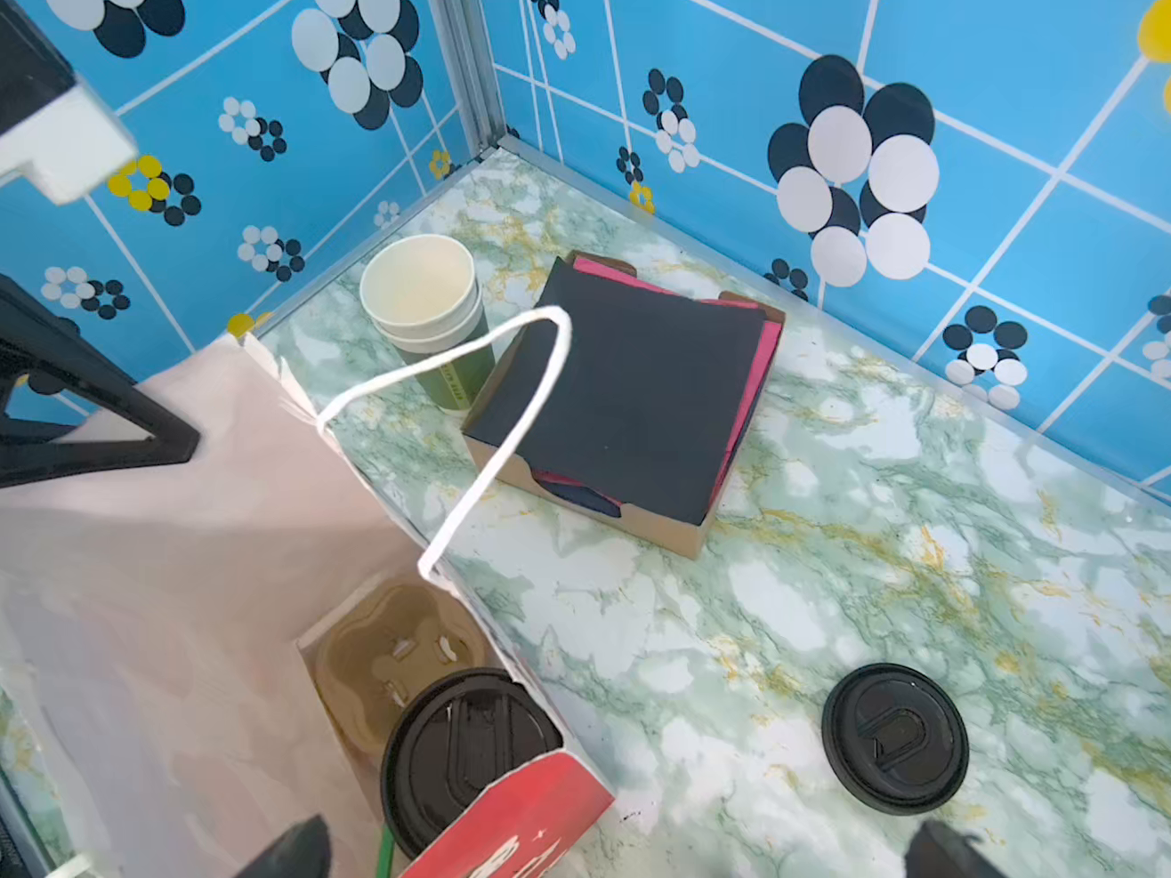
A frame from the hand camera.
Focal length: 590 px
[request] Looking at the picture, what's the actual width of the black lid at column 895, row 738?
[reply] Somewhere near 91 millimetres.
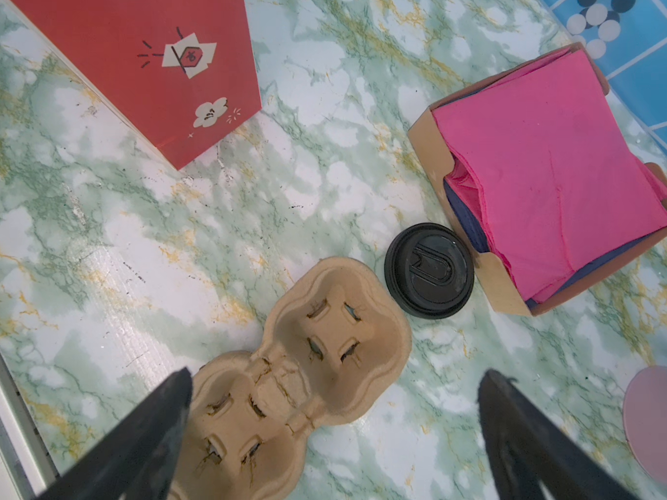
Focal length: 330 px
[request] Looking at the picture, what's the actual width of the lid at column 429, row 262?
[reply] Somewhere near 89 millimetres.
